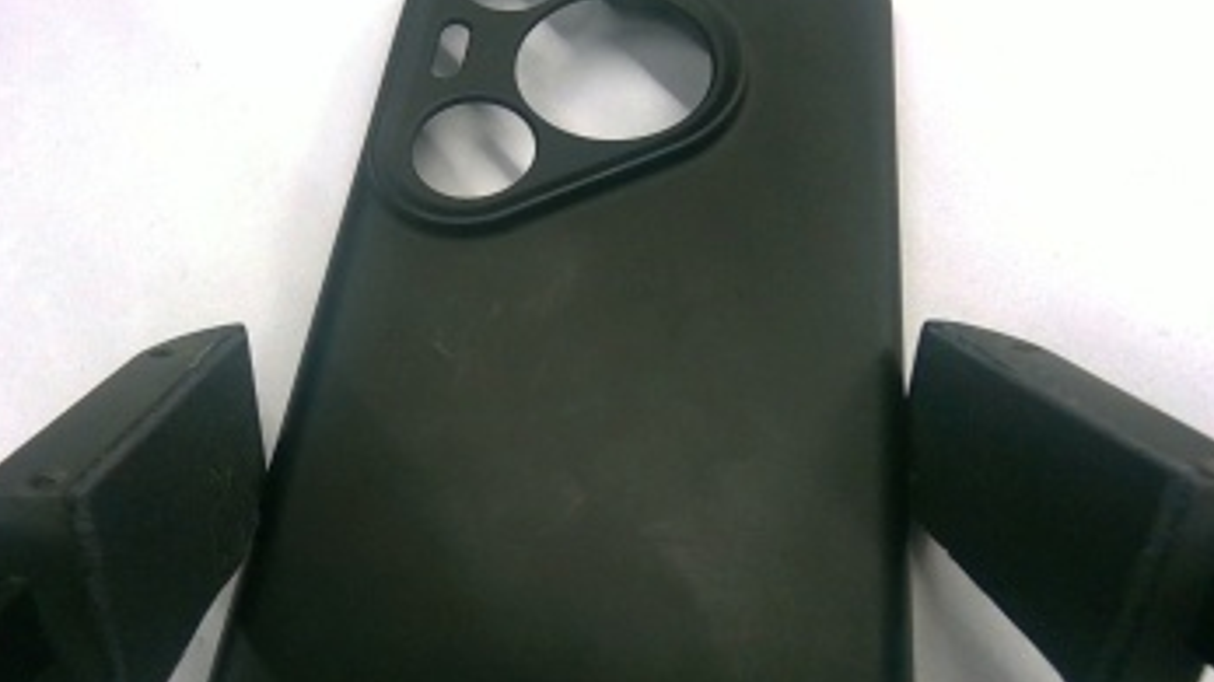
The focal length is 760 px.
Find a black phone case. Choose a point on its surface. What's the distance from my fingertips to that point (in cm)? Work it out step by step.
Where the fingertips would meet: pixel (586, 439), depth ≈ 11.2 cm
Black phone case: pixel (572, 606), depth ≈ 7.6 cm
Ahead = object depth - fingertip depth = 7.6 - 11.2 = -3.6 cm
Right of the fingertips ≈ -0.4 cm
Down from the fingertips ≈ 1.4 cm
Distance = √(ahead² + right² + down²) = √((-3.6)² + (-0.4)² + 1.4²) = 3.9 cm
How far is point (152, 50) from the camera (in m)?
0.134
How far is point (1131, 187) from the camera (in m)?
0.111
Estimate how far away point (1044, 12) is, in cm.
12.5
